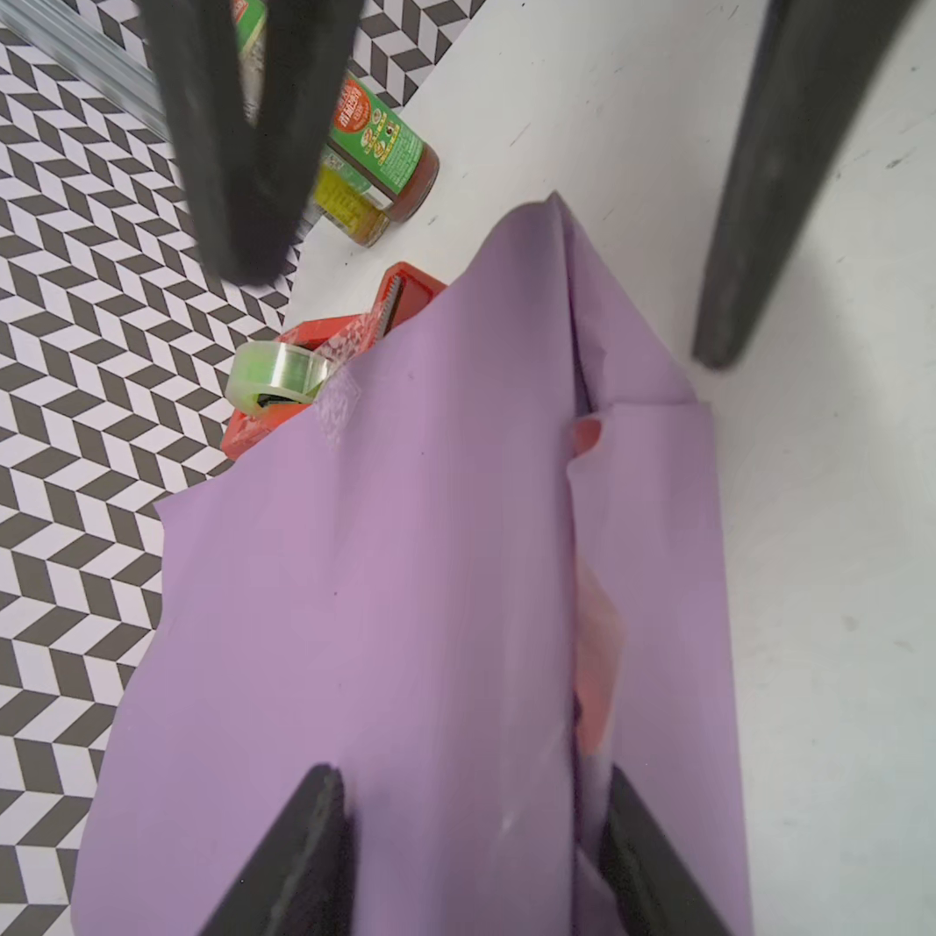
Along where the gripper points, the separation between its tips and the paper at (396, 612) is 2.1 cm.
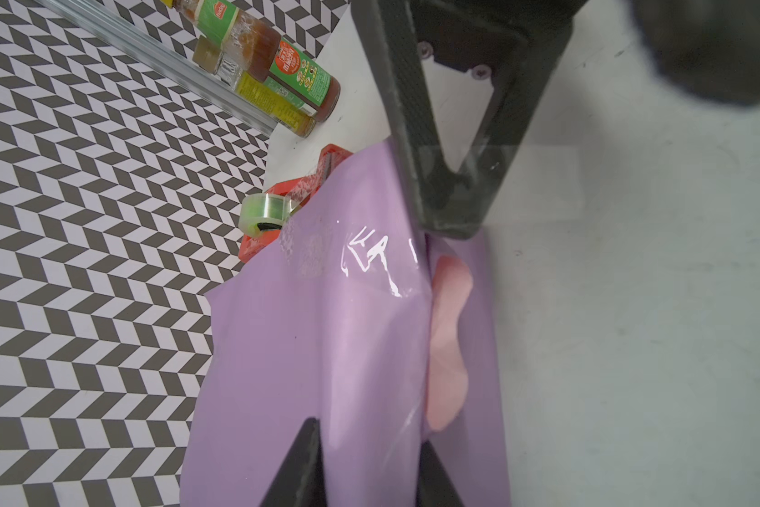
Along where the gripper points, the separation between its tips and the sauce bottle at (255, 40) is 34.4 cm.
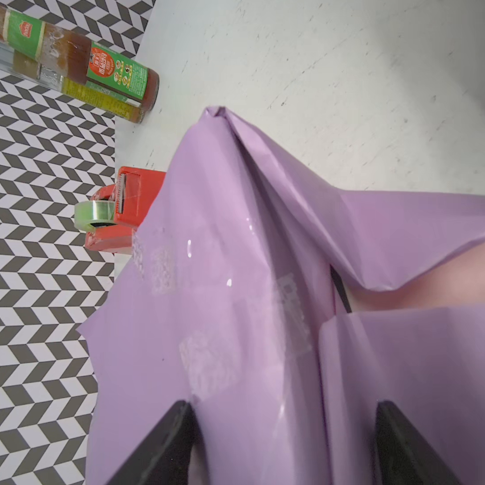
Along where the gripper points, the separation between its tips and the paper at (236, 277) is 0.9 cm.
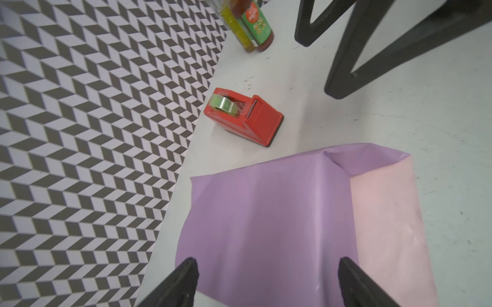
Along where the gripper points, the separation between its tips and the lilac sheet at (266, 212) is 6.6 cm.
